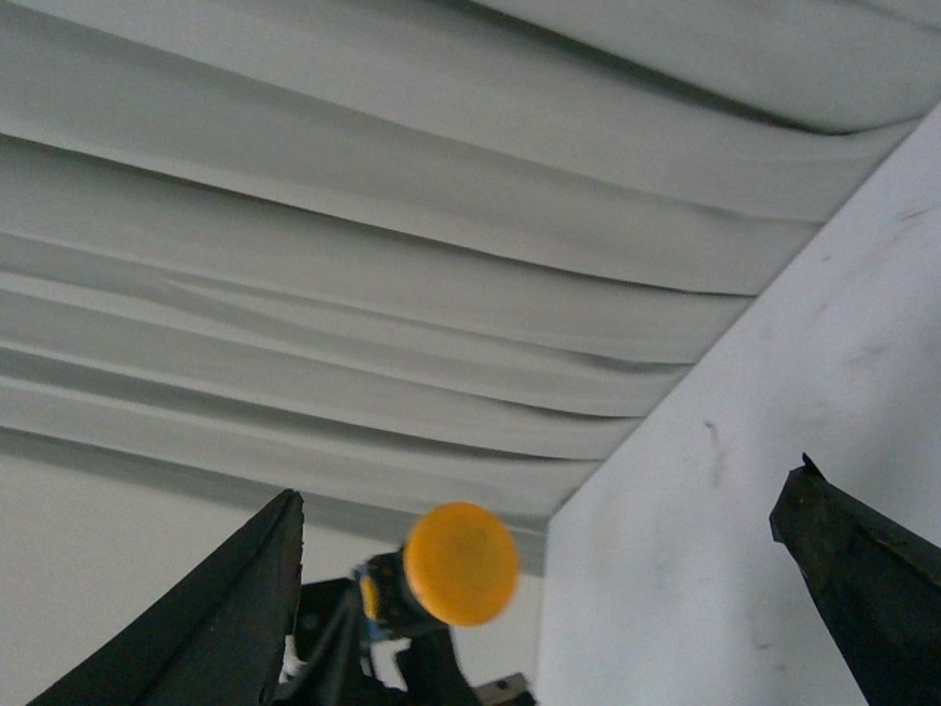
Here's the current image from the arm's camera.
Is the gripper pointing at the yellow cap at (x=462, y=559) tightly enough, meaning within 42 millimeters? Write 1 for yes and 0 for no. 0
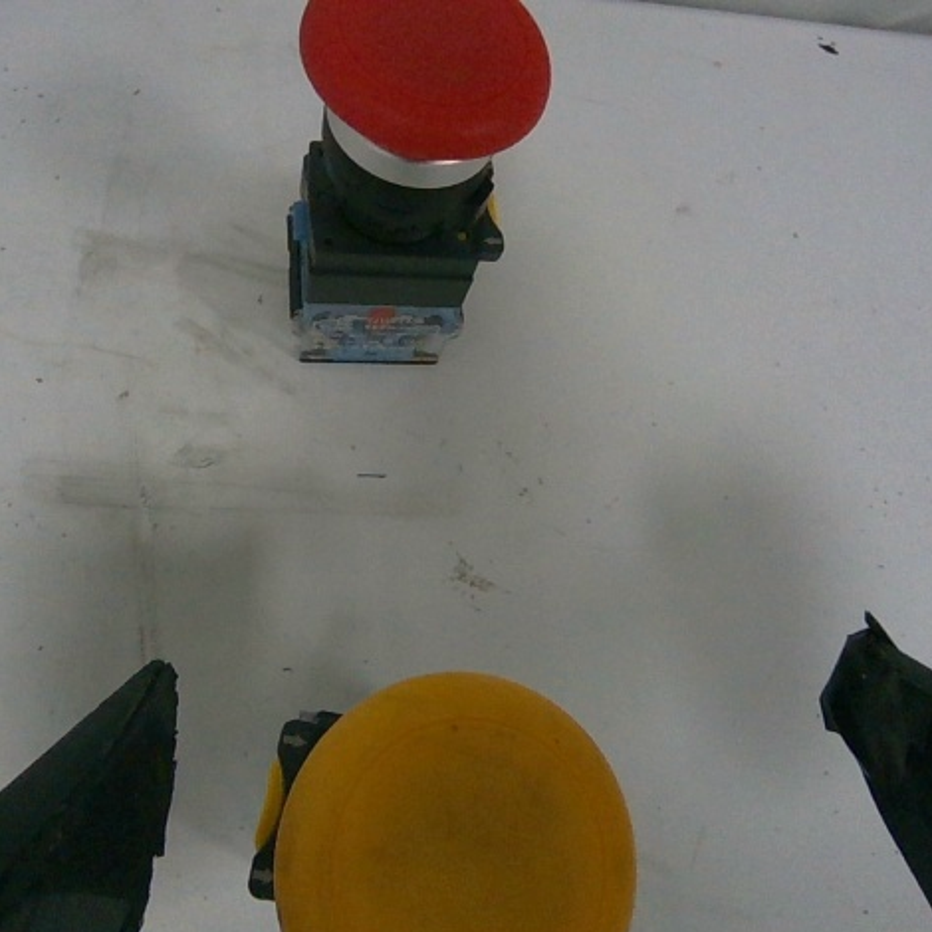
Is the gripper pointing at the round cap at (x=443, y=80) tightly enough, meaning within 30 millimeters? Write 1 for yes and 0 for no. 0
